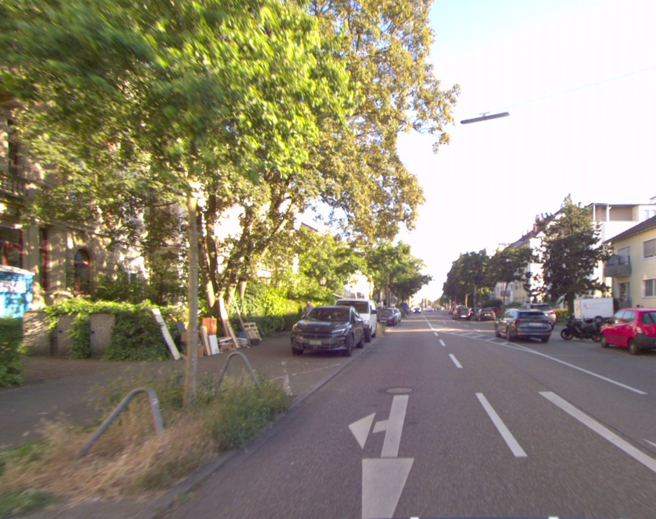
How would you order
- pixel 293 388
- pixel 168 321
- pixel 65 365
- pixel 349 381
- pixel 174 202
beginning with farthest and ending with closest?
pixel 168 321 > pixel 65 365 > pixel 349 381 > pixel 293 388 > pixel 174 202

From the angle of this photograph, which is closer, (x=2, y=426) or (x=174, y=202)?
(x=174, y=202)

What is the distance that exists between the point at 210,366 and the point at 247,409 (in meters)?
6.53

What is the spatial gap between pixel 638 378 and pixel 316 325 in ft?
29.5

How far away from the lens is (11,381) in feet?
27.5

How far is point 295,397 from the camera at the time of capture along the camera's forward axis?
25.2 ft

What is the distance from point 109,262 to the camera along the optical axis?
21863 mm

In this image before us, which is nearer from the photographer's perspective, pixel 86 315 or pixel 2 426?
pixel 2 426

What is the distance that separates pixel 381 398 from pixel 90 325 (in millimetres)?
8802

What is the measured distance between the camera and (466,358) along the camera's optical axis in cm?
1176

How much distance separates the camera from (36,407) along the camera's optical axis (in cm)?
741

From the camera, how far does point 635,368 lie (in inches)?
363

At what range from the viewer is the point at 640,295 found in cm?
2939

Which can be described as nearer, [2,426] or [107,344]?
[2,426]

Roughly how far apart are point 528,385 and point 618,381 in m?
2.24

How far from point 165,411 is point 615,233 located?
46.3 metres

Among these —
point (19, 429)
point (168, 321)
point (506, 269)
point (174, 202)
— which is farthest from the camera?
point (506, 269)

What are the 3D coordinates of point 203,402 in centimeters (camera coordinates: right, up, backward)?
(-192, -234, -698)

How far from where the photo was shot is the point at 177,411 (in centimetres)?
559

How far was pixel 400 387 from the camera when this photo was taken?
326 inches

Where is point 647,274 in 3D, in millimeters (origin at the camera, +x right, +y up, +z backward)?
(25691, -926, -28668)

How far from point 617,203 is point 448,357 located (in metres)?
38.8

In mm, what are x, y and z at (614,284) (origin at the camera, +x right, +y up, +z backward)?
(26905, -2129, -33956)
